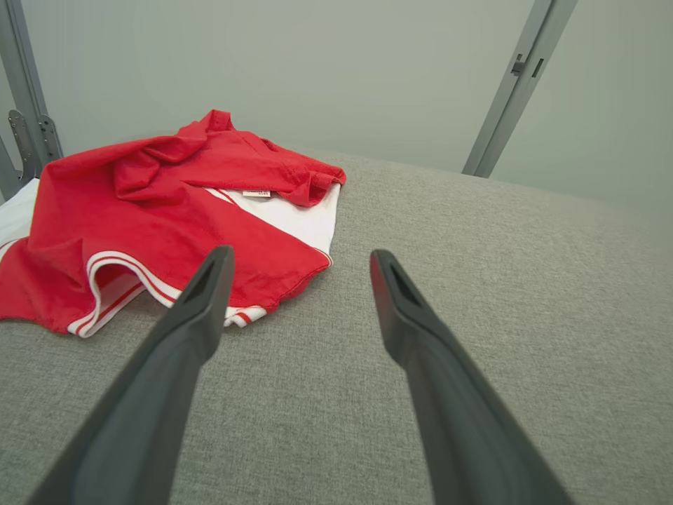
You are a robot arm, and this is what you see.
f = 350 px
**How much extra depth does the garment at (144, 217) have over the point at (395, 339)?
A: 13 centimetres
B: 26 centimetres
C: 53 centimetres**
A

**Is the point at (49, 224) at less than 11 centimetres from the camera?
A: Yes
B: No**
B

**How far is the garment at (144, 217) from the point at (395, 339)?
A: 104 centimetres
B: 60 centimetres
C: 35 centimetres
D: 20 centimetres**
D

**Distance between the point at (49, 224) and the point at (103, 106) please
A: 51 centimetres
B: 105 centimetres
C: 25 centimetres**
A

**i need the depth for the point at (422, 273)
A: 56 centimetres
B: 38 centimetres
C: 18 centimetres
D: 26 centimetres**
D

